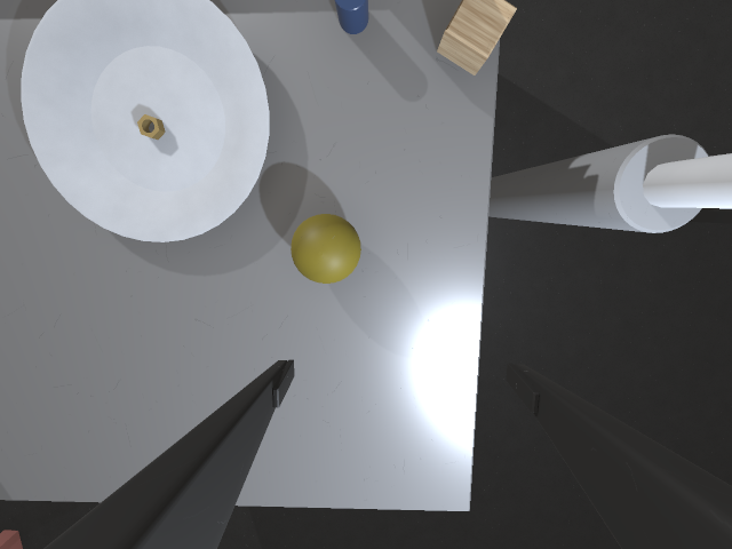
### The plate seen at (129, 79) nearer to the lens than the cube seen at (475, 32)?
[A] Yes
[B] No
B

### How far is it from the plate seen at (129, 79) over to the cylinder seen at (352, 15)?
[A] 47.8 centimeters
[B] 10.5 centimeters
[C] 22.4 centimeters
C

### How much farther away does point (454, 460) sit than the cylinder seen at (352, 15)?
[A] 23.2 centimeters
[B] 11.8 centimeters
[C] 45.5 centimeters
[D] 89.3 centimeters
B

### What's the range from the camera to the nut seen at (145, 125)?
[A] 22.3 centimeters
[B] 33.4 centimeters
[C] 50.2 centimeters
B

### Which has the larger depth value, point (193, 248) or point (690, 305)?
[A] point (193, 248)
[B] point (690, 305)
B

